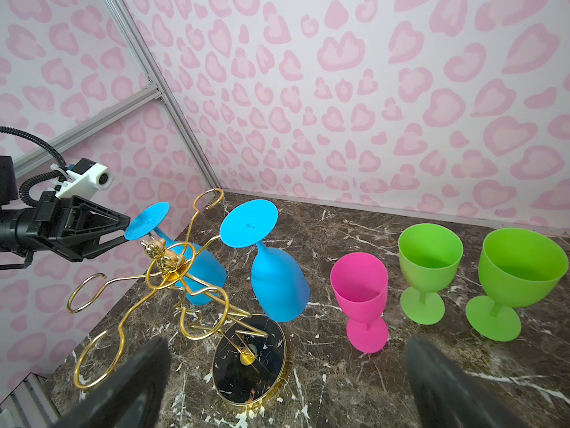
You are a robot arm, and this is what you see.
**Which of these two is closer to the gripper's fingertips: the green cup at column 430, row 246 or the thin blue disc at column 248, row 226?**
The thin blue disc.

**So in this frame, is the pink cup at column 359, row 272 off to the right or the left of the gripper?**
Right.

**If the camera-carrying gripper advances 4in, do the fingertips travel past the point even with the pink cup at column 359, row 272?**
No.

